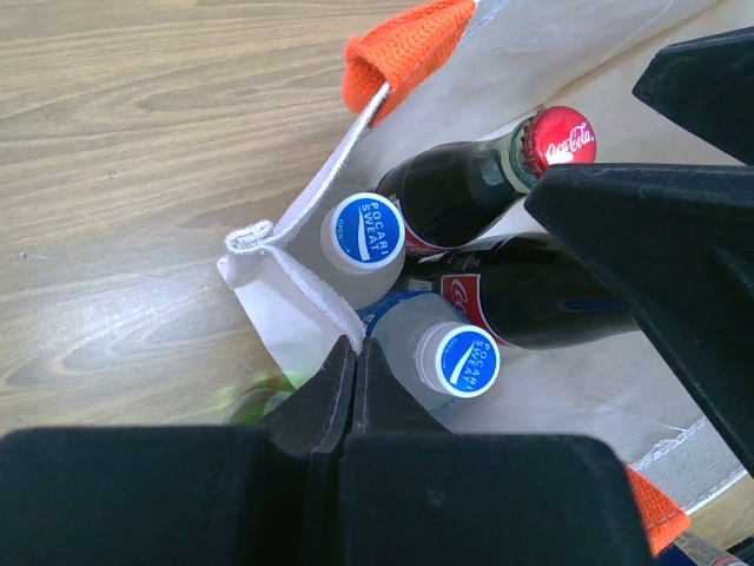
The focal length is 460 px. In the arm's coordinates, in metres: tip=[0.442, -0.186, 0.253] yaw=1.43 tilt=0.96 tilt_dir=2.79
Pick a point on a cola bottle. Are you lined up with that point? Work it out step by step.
Cola bottle: at (516, 285)
Going straight down, the gripper lands at: (291, 326)
Offset right in the image ≈ 0.083 m
Offset up in the image ≈ 0.023 m
Image right, in the arm's axes = (cos(yaw), sin(yaw)) = (cos(1.43), sin(1.43)) = (0.140, 0.990)
Image up, in the arm's axes = (-sin(yaw), cos(yaw)) = (-0.990, 0.140)
Move = offset right × image right + offset up × image up = 0.083 × (0.140, 0.990) + 0.023 × (-0.990, 0.140) = (-0.011, 0.085) m
Target = tip + move = (0.442, -0.186) + (-0.011, 0.085) = (0.431, -0.101) m
Distance to move = √((-0.011)² + 0.085²) = 0.086 m
Lined up (within 0.02 m)? 0.086 ≥ 0.02, so no
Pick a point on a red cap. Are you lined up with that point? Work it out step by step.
Red cap: at (559, 136)
Going straight down, the gripper lands at: (291, 326)
Offset right in the image ≈ 0.065 m
Offset up in the image ≈ 0.070 m
Image right, in the arm's axes = (cos(yaw), sin(yaw)) = (cos(1.43), sin(1.43)) = (0.140, 0.990)
Image up, in the arm's axes = (-sin(yaw), cos(yaw)) = (-0.990, 0.140)
Move = offset right × image right + offset up × image up = 0.065 × (0.140, 0.990) + 0.070 × (-0.990, 0.140) = (-0.060, 0.074) m
Target = tip + move = (0.442, -0.186) + (-0.060, 0.074) = (0.382, -0.112) m
Distance to move = √((-0.060)² + 0.074²) = 0.095 m
Lined up (within 0.02 m)? 0.095 ≥ 0.02, so no
